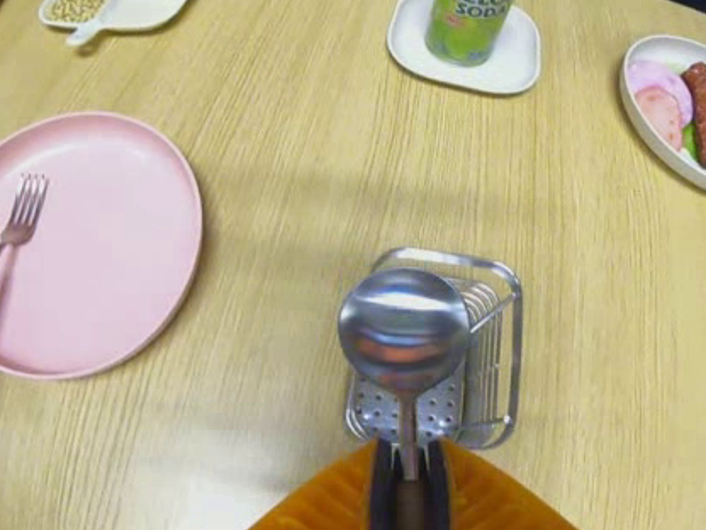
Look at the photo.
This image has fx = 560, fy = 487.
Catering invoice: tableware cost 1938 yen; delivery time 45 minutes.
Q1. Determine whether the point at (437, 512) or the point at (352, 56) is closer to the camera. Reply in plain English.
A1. The point at (437, 512) is in front.

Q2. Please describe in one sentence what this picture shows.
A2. A gripper holds a metal spoon above a small metal wire rack on a wooden table, with a pink plate and fork, a green soda container on a white dish, and other dishes of food around it.

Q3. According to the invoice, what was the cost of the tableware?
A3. 1938 yen

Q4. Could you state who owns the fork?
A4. The photo cannot tell who owns the fork.

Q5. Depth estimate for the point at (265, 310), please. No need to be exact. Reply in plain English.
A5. 340 mm or so.

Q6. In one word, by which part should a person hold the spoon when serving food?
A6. Handle

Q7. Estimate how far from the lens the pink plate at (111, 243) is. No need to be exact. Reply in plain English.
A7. 343 mm, roughly.

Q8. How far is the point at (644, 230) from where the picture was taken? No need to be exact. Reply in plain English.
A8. I'd say 381 mm.

